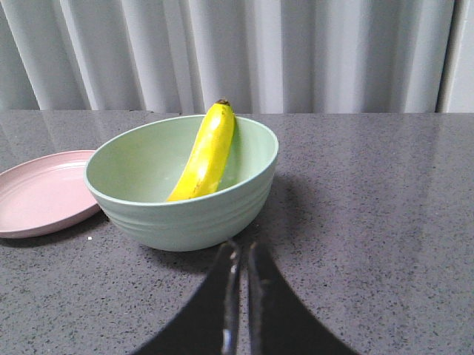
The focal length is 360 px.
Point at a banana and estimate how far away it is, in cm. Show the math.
Location: (203, 171)
Opposite edges: (193, 149), (225, 163)
Apparent size = sqrt((225 - 193)^2 + (163 - 149)^2) = 35 px
True size ≈ 4.1 cm
Depth = focal length * true size / apparent size = 360 * 4.1 / 35 = 42.2 cm
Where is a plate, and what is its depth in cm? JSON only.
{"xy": [45, 195], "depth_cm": 49.9}
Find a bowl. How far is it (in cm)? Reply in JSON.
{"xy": [132, 173], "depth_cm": 43.0}
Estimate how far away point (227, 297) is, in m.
0.082
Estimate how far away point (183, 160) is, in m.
0.465
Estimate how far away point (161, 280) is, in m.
0.344
